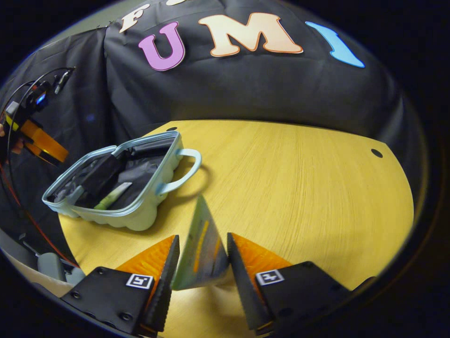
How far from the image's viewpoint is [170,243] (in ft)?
0.37

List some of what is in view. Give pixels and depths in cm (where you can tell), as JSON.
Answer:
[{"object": "suitcase", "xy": [135, 218], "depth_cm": 20.9}, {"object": "table", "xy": [299, 187], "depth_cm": 29.6}, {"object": "green tube", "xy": [111, 197], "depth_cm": 28.6}, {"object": "white tube", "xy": [200, 239]}]

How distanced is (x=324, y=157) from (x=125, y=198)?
0.54 m

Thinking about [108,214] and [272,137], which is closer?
[108,214]

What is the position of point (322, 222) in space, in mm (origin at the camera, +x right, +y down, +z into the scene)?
(180, 105, 217)

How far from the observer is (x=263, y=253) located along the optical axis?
3.97 inches

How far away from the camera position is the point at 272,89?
1.681ft

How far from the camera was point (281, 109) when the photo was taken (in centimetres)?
55.3

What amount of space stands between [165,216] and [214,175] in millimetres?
157

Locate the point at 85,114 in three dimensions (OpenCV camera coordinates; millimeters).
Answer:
(-878, -428, 609)

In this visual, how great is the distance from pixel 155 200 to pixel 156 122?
74.5cm

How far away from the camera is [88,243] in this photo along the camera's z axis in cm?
20.2

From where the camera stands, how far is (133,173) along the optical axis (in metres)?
0.36

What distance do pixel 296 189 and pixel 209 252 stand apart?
253 millimetres

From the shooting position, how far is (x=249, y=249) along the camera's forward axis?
11.1cm

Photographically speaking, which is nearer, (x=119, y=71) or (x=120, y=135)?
(x=119, y=71)

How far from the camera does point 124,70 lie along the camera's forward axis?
597mm
